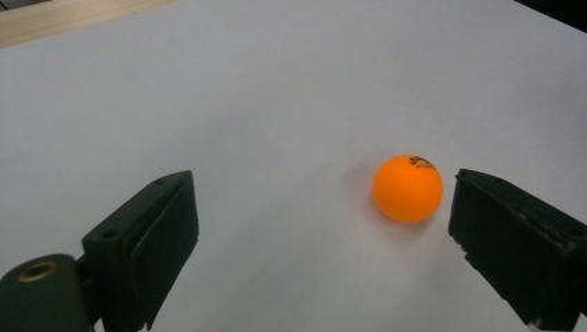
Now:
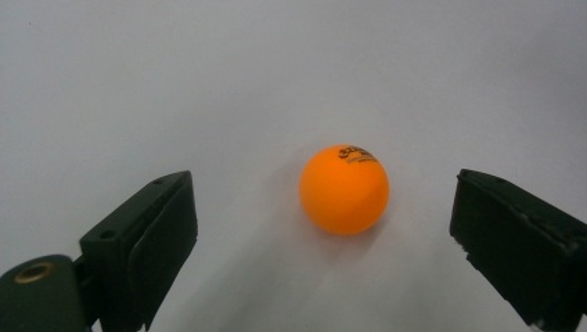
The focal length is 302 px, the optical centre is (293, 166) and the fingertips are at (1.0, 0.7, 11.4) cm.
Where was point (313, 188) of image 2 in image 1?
[385, 185]
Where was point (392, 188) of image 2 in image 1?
[445, 189]
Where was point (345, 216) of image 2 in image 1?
[409, 207]
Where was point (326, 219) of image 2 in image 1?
[394, 208]
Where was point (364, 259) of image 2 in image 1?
[416, 245]
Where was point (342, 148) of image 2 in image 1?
[411, 157]
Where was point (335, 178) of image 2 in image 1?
[404, 179]
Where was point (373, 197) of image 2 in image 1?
[431, 194]
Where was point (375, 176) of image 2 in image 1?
[433, 179]
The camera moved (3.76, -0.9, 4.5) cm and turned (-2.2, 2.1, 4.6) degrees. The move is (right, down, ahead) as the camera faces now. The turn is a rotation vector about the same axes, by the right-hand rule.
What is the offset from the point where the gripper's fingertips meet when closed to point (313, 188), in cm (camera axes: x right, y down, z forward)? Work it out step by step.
Match in image 1: (385, 185)
Lens distortion: small
Corrected for the turn = (385, 185) rotated by (2.2, -2.1, -4.6) degrees = (374, 166)
Disparity in x = 374 − 313 = 61 px
Pixels from centre = 374 − 293 = 81 px
Depth = (focal length × move right − pixels from centre × move ahead) / disparity = (302 × 3.76 − 81 × 4.5) / 61 = (1135.52 − 364.5) / 61 = 771.02 / 61 = 12.6 cm
Right of the camera = (x − centre x) × depth / focal length = (313 − 293) × 12.6 / 302 = 0.8 cm
Down from the camera = (y − centre y) × depth / focal length = (188 − 166) × 12.6 / 302 = 0.9 cm
From the fingertips = (right, down, depth) − fingertips = (0.8, 0.9, 12.6) − (1.0, 0.7, 11.4) = (-0.2, 0.2, 1.2) cm
Between the fingers? maybe
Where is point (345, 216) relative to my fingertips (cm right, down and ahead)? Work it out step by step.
Match in image 1: (409, 207)
Lens distortion: small
Corrected for the turn = (409, 207) rotated by (2.2, -2.1, -4.6) degrees = (398, 186)
Disparity in x = 398 − 345 = 53 px
Pixels from centre = 398 − 293 = 105 px
Depth = (focal length × move right − pixels from centre × move ahead) / disparity = (302 × 3.76 − 105 × 4.5) / 53 = (1135.52 − 472.5) / 53 = 663.02 / 53 = 12.5 cm
Right of the camera = (x − centre x) × depth / focal length = (345 − 293) × 12.5 / 302 = 2.2 cm
Down from the camera = (y − centre y) × depth / focal length = (216 − 166) × 12.5 / 302 = 2.1 cm
From the fingertips = (right, down, depth) − fingertips = (2.2, 2.1, 12.5) − (1.0, 0.7, 11.4) = (1.2, 1.4, 1.1) cm
Between the fingers? maybe
